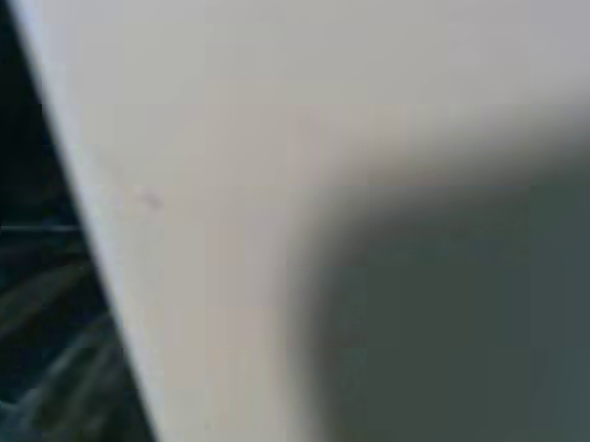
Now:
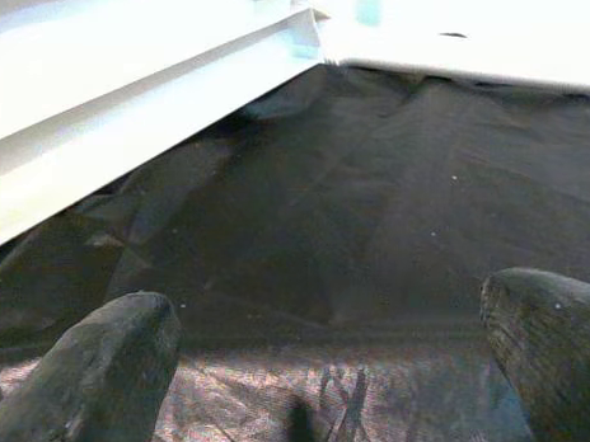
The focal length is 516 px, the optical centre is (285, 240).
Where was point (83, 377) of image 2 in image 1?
on the gripper
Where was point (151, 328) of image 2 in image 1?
on the gripper
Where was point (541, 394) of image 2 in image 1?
on the gripper
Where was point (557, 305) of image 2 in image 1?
on the gripper
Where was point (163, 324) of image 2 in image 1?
on the gripper
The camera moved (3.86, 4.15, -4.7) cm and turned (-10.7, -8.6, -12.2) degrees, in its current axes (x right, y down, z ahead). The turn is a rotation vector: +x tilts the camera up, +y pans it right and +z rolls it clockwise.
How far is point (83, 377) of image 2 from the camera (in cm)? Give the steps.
Same point in image 1: it moves with the camera, so can't triangulate
Depth: about 6.7 cm
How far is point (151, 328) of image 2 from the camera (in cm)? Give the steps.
Same point in image 1: it moves with the camera, so can't triangulate
Depth: about 8.6 cm
